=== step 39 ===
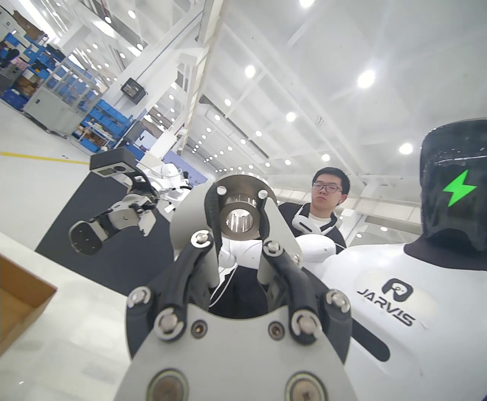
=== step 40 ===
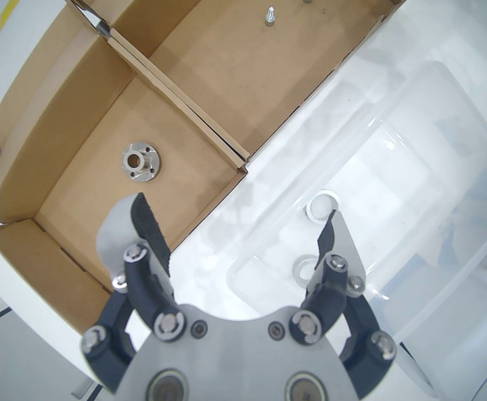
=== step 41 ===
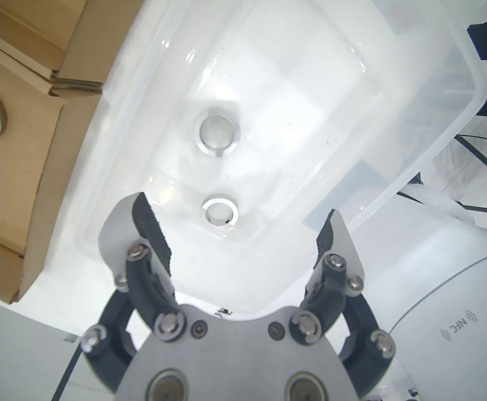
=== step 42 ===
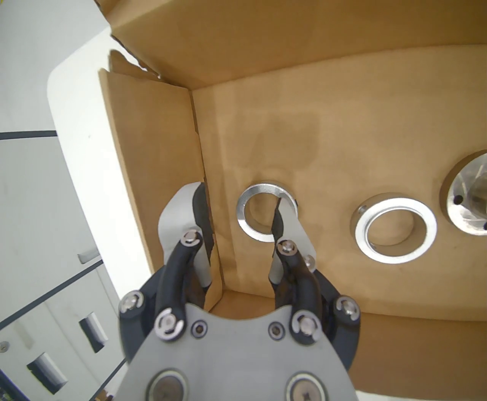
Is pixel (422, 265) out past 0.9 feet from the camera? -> no
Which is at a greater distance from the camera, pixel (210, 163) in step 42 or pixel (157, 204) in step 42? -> pixel (210, 163) in step 42
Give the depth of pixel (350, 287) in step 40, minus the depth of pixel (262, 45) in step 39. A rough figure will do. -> -11 feet
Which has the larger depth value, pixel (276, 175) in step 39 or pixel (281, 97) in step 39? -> pixel (276, 175) in step 39
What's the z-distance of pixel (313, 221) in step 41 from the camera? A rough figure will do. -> 1 foot
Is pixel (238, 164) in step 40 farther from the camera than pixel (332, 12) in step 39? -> no
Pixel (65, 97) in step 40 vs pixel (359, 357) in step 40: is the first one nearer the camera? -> no
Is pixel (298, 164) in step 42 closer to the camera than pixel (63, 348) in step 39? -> yes
